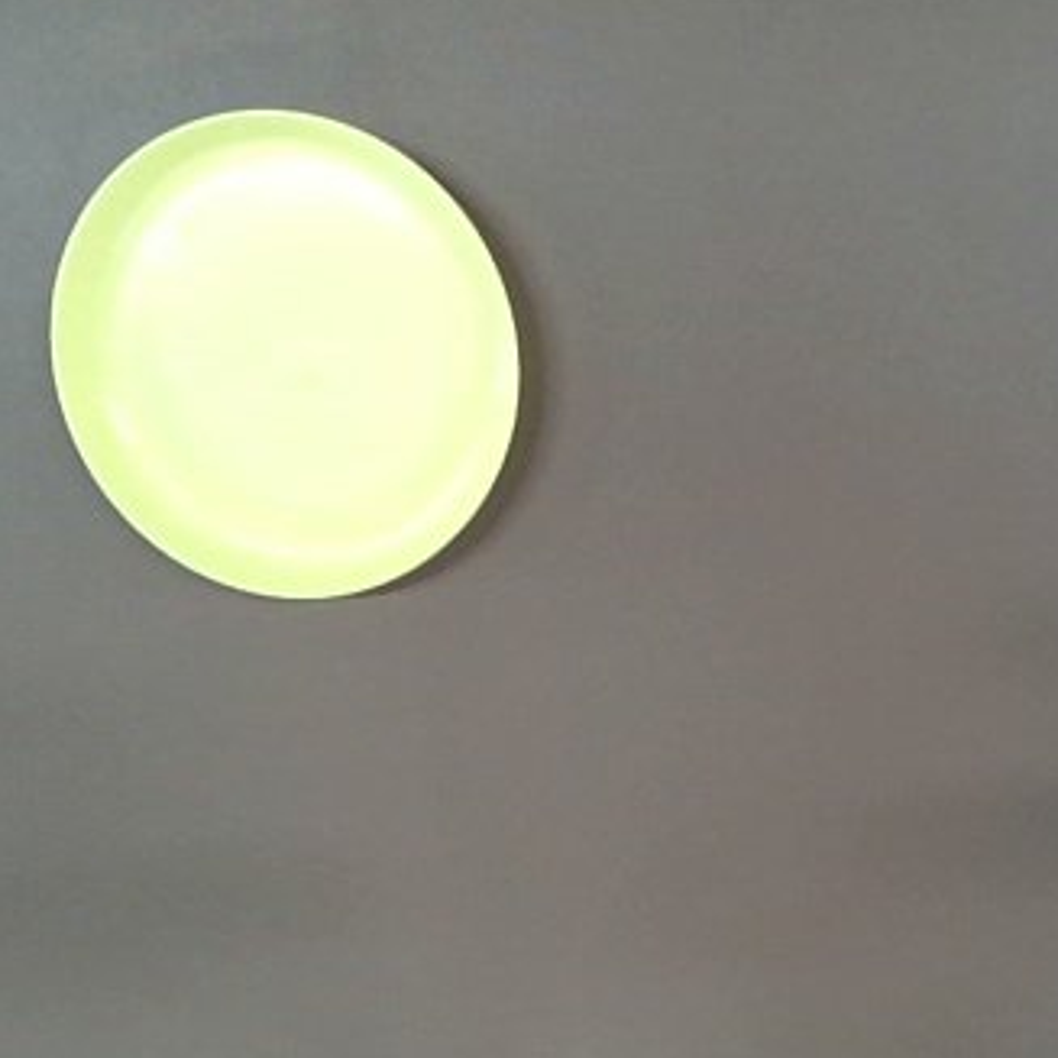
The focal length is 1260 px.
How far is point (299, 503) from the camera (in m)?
0.518
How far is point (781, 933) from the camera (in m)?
0.570
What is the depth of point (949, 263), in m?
0.485
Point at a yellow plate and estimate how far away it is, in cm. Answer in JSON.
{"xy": [283, 328], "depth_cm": 49.9}
